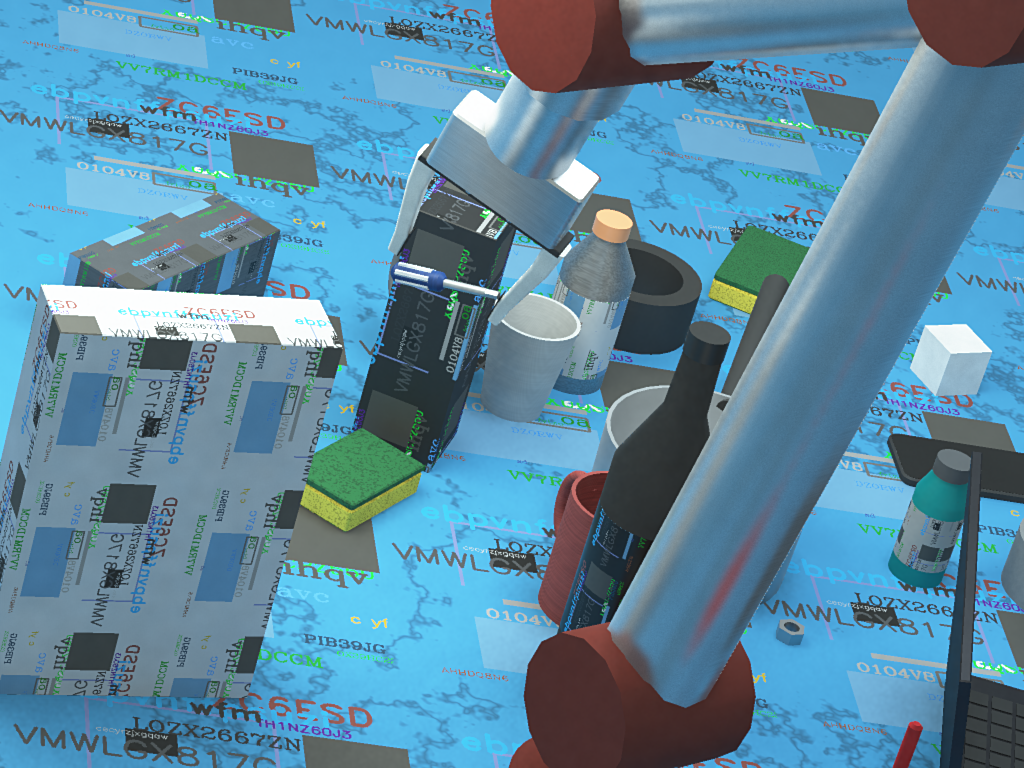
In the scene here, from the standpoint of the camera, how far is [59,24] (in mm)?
3630

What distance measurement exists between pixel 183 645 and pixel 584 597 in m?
0.299

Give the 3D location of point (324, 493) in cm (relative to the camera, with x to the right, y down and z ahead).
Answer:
(-14.0, 8.2, 304.0)

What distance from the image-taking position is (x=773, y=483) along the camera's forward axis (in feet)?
8.453

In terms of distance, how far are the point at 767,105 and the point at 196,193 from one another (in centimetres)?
67.6

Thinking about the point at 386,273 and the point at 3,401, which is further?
the point at 386,273

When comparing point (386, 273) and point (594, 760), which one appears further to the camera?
point (386, 273)

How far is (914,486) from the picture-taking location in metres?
3.316

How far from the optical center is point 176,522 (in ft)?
8.939

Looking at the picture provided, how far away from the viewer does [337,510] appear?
303.8 cm

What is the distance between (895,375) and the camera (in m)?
3.471

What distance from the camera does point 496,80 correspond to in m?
3.760

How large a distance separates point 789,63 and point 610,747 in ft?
4.582

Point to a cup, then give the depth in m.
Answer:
(527,357), 3.203 m

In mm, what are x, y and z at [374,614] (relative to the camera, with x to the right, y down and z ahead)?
(-100, 167, 2959)

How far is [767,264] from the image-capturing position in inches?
138.95

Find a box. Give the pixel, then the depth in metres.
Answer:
(434, 327), 3.086 metres

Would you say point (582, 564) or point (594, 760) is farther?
point (582, 564)

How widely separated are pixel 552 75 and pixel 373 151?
978mm
